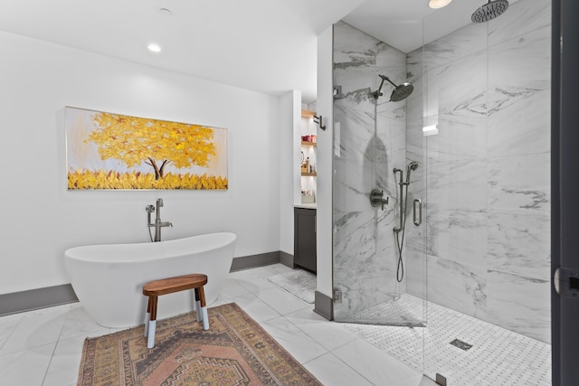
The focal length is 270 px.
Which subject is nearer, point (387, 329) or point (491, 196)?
point (491, 196)

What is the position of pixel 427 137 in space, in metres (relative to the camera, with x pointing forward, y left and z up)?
(1.96, -0.99, 0.40)

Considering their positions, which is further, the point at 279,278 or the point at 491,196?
the point at 279,278

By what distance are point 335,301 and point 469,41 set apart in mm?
2191

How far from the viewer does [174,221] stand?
3.34m

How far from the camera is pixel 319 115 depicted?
2537 mm

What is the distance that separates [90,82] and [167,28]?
1124mm

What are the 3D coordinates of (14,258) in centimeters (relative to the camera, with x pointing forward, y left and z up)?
(251, 254, -60)

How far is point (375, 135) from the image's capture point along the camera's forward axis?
244 cm

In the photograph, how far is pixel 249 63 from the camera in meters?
3.12

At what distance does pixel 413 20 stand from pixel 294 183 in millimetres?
2315

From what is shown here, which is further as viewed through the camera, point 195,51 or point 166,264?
point 195,51

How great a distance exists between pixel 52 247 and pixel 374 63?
356cm

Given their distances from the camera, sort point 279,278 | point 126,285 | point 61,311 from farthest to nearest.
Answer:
point 279,278
point 61,311
point 126,285

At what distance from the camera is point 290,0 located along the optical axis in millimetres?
2105

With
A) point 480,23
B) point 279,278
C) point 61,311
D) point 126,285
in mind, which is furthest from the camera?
point 279,278

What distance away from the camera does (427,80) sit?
6.48 ft

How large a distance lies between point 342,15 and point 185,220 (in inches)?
109

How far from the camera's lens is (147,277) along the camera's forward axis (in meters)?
2.22

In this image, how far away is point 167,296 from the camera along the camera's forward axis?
2.41 metres

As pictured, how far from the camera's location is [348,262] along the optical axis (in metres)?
2.46

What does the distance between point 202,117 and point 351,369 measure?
317 cm

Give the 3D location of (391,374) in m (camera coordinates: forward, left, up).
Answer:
(1.70, -0.64, -1.14)
